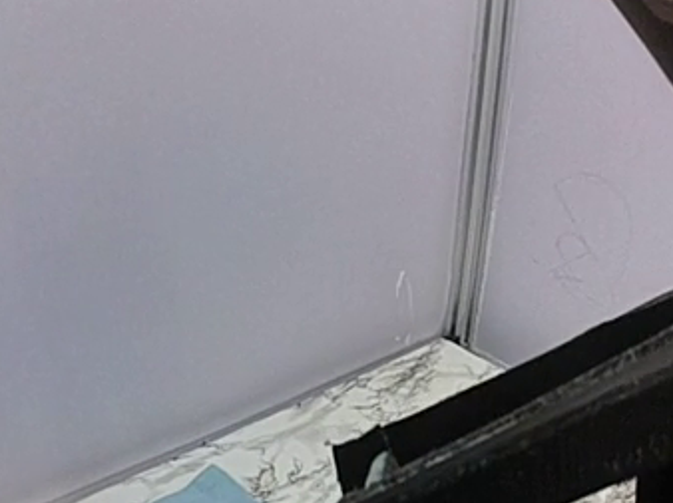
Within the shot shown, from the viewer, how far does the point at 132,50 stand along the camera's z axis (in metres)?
0.51

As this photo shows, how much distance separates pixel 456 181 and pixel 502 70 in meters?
0.15

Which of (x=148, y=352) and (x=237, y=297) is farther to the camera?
(x=237, y=297)

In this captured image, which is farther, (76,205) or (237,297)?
(237,297)

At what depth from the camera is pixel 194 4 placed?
52.9 centimetres

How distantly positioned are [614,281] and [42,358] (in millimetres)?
593

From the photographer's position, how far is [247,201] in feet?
2.04

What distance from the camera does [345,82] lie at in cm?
65.6

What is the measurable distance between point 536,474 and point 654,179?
66.6 cm

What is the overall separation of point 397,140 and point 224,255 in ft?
0.77

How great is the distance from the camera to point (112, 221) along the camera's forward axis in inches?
21.25

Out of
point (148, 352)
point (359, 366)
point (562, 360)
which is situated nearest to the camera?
point (562, 360)

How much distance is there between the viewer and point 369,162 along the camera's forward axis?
709 mm

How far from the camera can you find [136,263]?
1.851ft

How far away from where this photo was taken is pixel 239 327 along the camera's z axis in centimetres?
66.0

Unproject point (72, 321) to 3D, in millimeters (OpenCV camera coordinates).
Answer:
(-223, 54, 537)

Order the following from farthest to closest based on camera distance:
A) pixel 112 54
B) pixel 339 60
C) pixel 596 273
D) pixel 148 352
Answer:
pixel 596 273 → pixel 339 60 → pixel 148 352 → pixel 112 54

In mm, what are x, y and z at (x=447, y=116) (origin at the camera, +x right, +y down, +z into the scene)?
(126, -158, 764)

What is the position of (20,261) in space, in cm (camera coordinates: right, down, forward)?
(-24.9, 0.2, 49.3)

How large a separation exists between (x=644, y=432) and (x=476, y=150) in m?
0.76

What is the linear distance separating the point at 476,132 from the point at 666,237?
25.9 centimetres

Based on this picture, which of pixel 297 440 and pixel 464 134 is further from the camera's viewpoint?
pixel 464 134

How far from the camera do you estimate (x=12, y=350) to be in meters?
0.51
